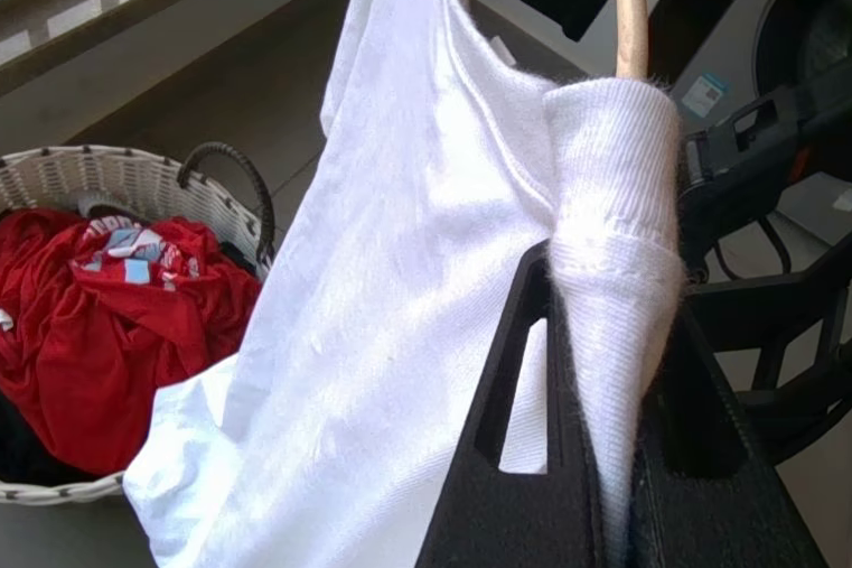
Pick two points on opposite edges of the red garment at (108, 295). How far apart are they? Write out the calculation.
Actual size ≈ 23.8 cm
Edges: (9, 399), (183, 218)
Size in pixels = sqrt((183 - 9)^2 + (399 - 218)^2) = 251 px
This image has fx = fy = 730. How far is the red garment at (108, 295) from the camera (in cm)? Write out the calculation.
Distance = focal length * actual size / size in pixels = 730 * 23.8 / 251 = 69.2 cm
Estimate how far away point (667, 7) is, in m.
1.477
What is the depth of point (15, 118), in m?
0.915
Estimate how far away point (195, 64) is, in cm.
119.4
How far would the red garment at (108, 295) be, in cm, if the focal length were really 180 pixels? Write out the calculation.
Distance = focal length * actual size / size in pixels = 180 * 23.8 / 251 = 17.1 cm
